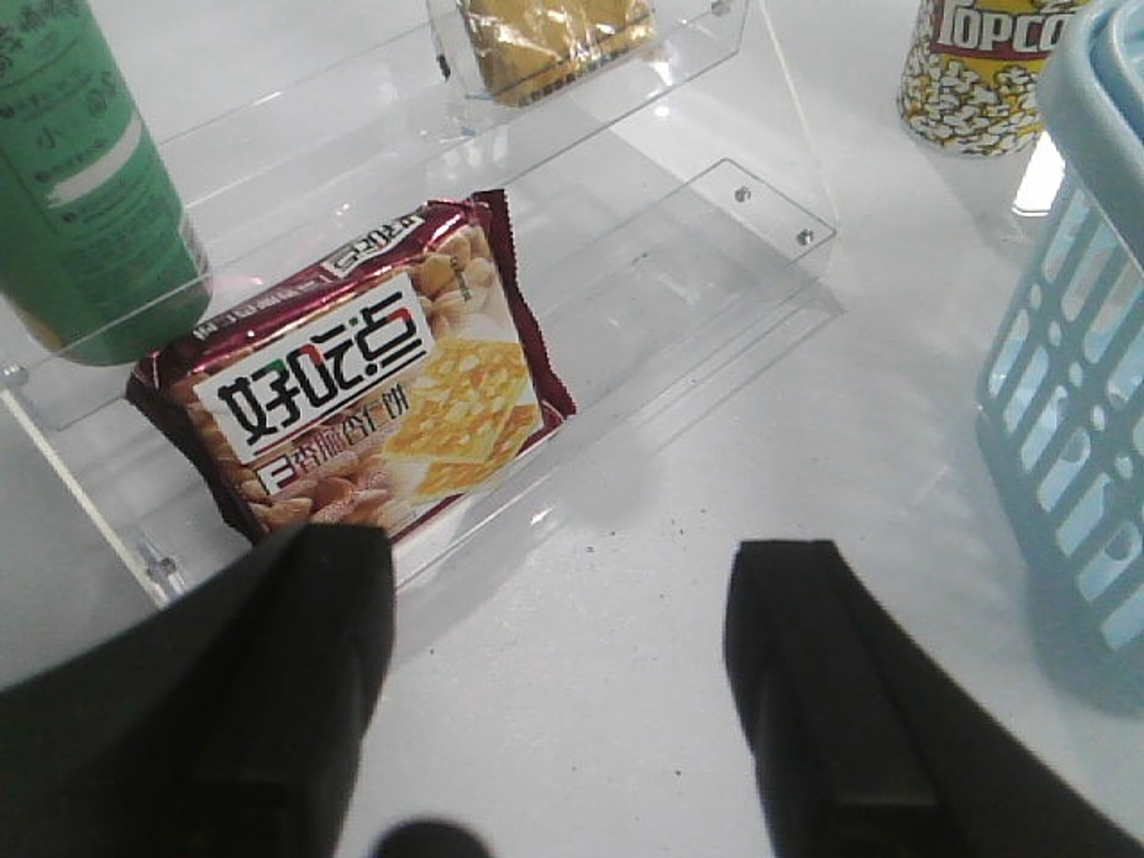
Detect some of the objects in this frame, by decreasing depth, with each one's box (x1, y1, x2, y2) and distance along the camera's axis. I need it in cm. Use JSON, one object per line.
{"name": "yellow red can", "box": [897, 0, 1087, 156], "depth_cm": 49.4}
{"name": "blue plastic basket", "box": [978, 0, 1144, 652], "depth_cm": 33.2}
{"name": "brown snack package", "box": [127, 191, 576, 540], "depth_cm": 32.3}
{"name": "green can", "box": [0, 0, 209, 365], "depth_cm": 27.8}

